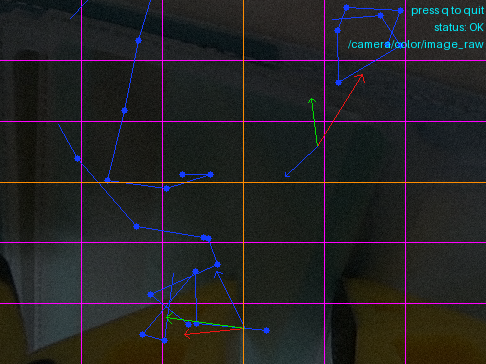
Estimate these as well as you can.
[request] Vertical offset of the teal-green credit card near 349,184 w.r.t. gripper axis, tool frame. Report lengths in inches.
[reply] up by 1.2
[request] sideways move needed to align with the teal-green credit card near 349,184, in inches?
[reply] right by 0.4
